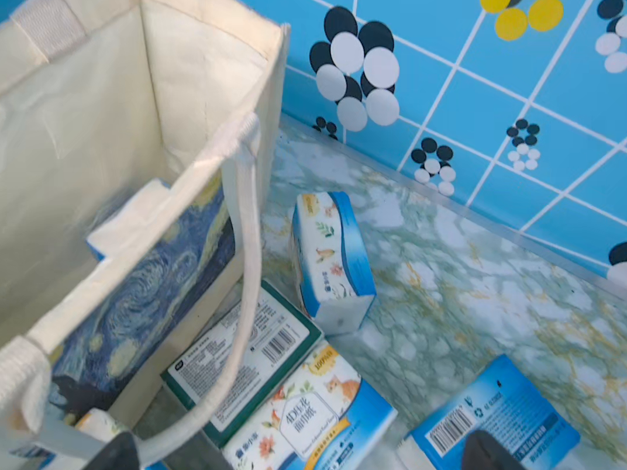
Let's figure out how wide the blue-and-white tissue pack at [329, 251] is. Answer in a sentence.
The width across the blue-and-white tissue pack at [329, 251] works out to 0.078 m.
